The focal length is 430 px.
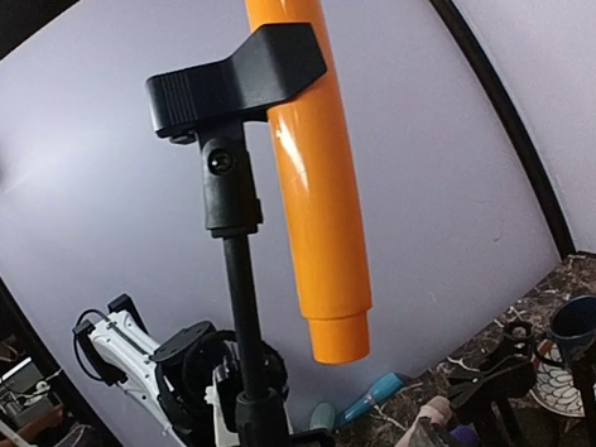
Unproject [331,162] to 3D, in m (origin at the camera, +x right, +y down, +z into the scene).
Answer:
(0.013, -0.024, 0.166)

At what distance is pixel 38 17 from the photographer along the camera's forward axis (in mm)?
2424

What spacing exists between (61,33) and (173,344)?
651 mm

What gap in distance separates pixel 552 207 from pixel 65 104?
975 mm

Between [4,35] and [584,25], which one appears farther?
[4,35]

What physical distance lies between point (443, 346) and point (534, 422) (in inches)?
13.52

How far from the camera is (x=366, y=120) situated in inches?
29.87

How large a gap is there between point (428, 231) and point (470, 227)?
0.306ft

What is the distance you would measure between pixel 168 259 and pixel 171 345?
0.413 meters

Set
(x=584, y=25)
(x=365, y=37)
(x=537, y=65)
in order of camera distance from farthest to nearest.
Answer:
(x=365, y=37) > (x=537, y=65) > (x=584, y=25)

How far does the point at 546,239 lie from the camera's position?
32.89 inches

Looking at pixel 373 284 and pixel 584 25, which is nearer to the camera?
pixel 584 25

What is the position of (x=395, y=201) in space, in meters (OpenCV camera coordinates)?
(0.179, -0.040, 0.777)

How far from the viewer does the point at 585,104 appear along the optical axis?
0.588 meters

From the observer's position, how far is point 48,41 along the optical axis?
65.7cm

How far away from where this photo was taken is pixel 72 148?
0.682m

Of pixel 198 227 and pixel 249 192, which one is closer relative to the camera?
pixel 249 192

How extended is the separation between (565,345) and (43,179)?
86.1 centimetres

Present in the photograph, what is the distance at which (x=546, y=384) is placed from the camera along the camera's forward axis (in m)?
0.514

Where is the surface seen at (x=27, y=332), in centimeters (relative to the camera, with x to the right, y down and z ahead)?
(-49.8, 20.3, 67.3)

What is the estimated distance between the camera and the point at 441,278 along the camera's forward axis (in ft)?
2.629

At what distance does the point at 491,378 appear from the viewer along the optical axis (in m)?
0.321

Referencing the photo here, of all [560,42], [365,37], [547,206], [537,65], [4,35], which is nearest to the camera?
[560,42]
